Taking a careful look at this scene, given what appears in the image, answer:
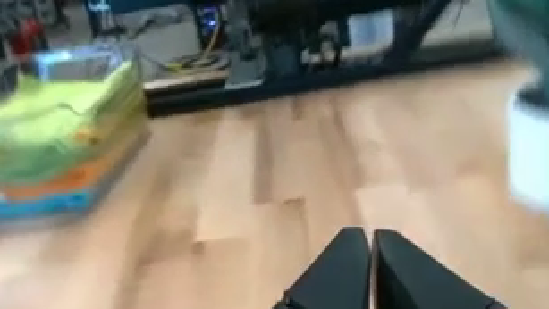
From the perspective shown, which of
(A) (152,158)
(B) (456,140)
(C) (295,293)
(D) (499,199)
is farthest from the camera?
(A) (152,158)

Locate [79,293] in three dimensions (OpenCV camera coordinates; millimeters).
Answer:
(-113, 81, 346)

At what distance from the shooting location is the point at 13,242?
1.335ft

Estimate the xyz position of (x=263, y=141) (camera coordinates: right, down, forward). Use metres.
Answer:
(-0.008, -0.010, 0.468)

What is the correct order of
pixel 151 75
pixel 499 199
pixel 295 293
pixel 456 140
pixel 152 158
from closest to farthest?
pixel 295 293, pixel 499 199, pixel 456 140, pixel 152 158, pixel 151 75

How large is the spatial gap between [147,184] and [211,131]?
0.085 m

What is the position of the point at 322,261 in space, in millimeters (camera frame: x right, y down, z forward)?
(8, 17, 90)

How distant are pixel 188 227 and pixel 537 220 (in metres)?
0.216

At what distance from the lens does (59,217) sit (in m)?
0.425

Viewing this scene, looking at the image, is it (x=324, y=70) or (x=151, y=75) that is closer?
(x=324, y=70)

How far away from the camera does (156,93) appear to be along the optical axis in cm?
59.0

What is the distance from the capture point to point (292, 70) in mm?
573

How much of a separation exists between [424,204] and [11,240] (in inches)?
11.03

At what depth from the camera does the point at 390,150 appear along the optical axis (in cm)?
42.2

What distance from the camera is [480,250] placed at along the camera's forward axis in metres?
0.314

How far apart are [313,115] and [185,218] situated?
157 mm

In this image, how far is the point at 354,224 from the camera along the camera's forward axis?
13.98 inches

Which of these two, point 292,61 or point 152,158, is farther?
point 292,61

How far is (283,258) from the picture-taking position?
339 mm

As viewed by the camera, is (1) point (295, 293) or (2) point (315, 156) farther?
(2) point (315, 156)

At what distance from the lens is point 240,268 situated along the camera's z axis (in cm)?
33.8

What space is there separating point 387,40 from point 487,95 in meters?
0.164

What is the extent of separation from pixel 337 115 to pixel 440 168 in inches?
4.81
